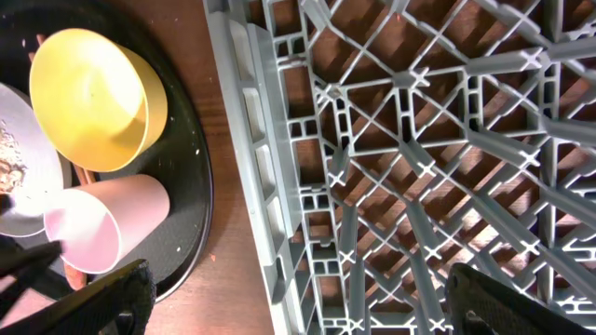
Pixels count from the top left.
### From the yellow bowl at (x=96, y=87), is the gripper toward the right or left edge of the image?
right

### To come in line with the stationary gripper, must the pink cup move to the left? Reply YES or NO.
NO

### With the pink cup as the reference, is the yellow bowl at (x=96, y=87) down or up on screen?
up

